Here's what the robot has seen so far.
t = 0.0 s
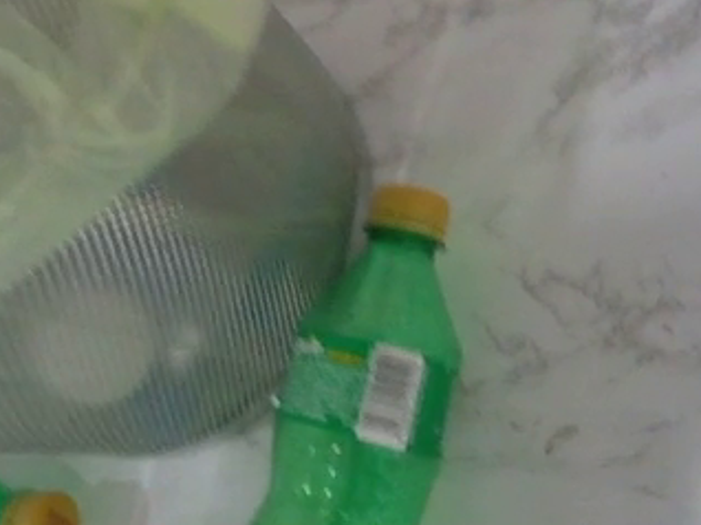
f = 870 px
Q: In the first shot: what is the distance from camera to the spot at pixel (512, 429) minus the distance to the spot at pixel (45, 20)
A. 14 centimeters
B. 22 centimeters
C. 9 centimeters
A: A
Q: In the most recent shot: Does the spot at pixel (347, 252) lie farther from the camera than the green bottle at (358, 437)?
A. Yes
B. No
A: A
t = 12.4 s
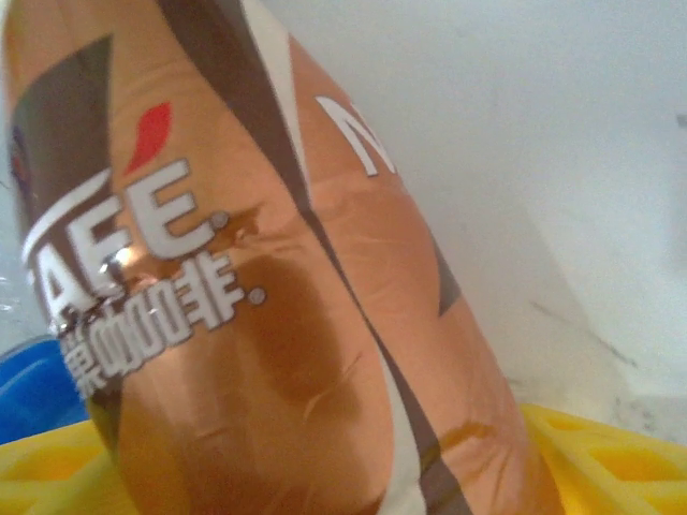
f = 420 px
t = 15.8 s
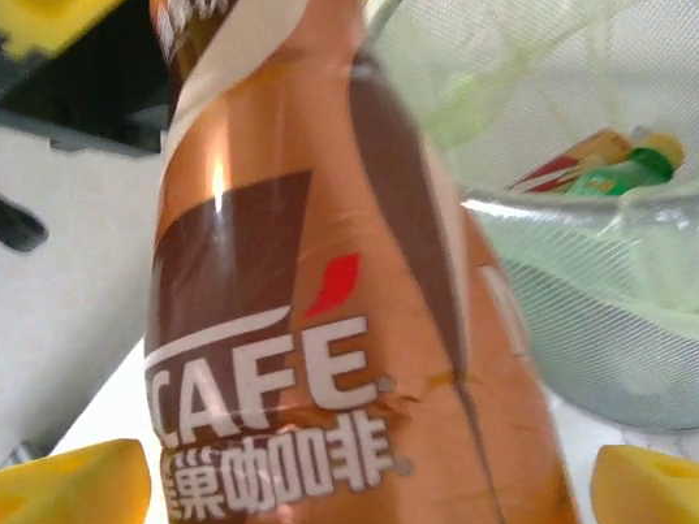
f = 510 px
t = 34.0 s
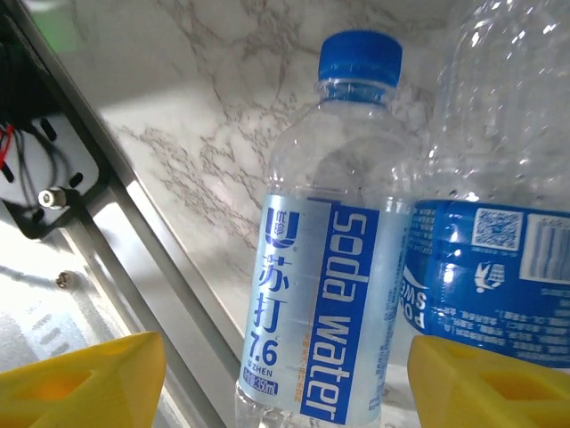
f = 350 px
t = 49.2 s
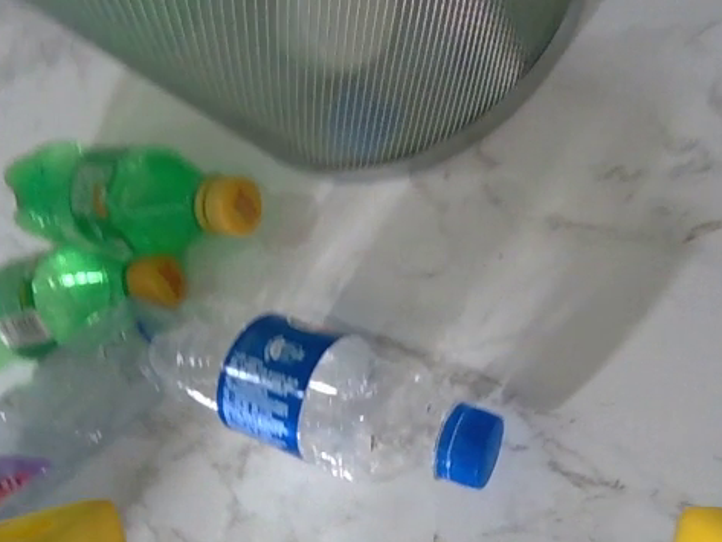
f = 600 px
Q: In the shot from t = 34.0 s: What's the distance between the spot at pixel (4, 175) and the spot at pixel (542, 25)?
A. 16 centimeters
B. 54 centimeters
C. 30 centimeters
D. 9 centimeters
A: C
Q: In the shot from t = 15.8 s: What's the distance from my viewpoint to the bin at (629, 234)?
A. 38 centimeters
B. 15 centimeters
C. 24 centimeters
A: B
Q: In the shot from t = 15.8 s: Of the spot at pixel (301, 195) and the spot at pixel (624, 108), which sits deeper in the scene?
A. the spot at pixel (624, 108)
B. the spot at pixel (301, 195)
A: A
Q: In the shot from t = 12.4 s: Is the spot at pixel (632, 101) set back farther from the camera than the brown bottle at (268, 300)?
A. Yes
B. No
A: A
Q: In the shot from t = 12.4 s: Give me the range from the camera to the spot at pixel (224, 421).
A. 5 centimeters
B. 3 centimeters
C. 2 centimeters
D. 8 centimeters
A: A
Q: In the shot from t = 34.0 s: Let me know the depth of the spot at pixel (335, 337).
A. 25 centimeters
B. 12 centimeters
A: B
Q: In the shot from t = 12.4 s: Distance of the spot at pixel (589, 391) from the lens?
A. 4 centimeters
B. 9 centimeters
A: B
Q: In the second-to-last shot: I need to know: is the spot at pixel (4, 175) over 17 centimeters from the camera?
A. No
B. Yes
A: B
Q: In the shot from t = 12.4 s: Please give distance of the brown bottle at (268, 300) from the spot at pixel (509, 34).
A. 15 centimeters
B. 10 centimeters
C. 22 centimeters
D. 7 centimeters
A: D
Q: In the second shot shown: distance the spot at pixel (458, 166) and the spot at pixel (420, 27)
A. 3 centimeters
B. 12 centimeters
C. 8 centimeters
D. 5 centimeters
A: A
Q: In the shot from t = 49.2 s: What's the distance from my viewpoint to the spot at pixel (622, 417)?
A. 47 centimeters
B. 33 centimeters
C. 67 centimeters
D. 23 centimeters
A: D
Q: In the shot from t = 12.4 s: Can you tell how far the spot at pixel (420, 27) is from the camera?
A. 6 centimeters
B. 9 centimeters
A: B
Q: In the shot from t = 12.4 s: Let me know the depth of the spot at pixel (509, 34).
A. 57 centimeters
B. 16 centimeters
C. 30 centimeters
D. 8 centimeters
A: D
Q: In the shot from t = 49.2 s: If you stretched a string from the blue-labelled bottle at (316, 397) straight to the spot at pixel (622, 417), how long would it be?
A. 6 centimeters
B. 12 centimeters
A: B
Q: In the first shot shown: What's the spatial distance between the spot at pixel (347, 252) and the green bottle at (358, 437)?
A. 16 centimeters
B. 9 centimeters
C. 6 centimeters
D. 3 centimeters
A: B
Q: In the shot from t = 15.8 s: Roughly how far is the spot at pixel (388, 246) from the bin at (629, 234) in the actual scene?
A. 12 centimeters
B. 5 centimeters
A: A
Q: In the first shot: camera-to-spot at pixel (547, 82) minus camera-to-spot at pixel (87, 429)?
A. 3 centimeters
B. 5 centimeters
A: B
